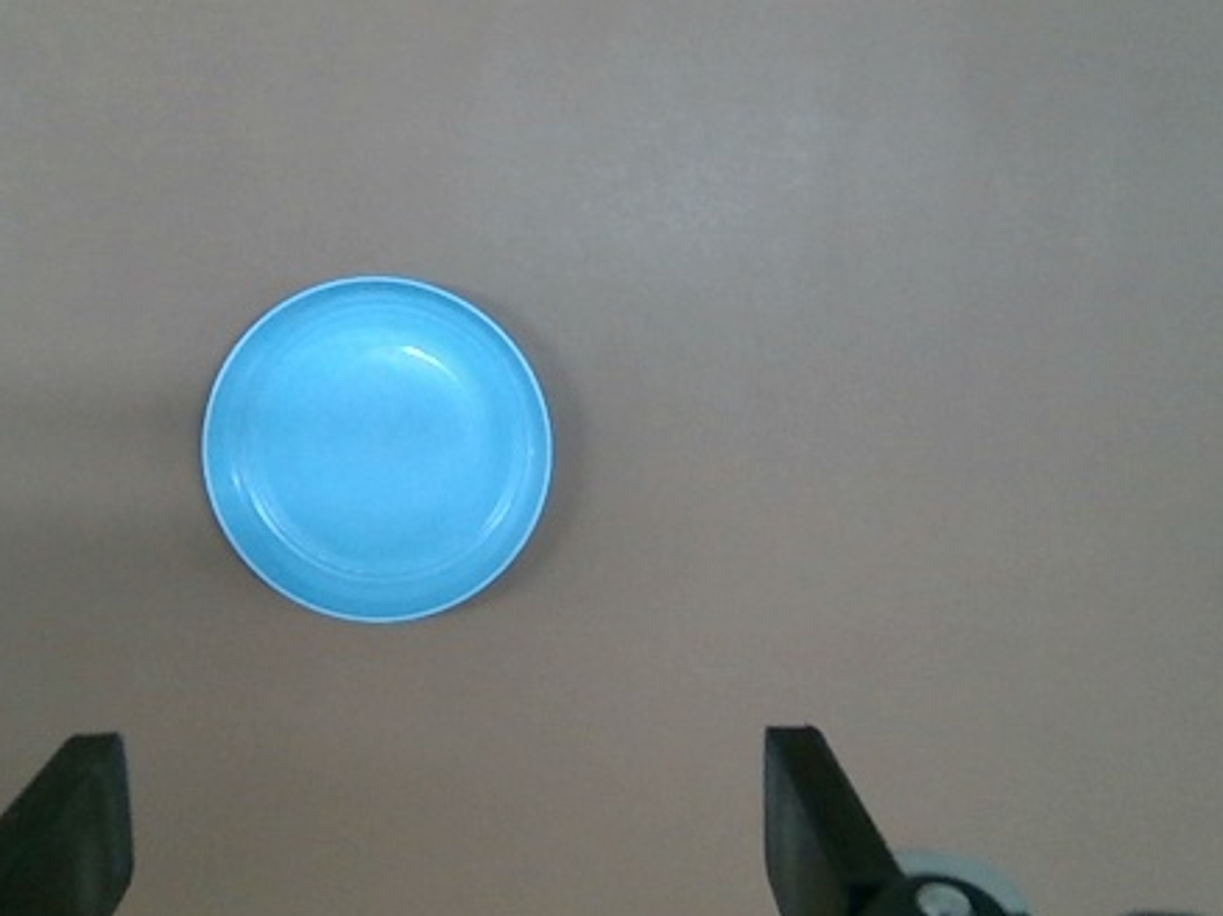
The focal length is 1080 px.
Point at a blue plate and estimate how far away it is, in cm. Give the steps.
Pixel: (372, 451)
Opposite edges: (202, 449), (554, 449)
Size in pixels = 554 - 202 = 352 px
Real size ≈ 20.0 cm
Depth = focal length * real size / size in pixels = 1080 * 20.0 / 352 = 61.4 cm
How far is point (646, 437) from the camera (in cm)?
63.5
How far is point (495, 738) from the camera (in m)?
0.648
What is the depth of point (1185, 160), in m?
0.626
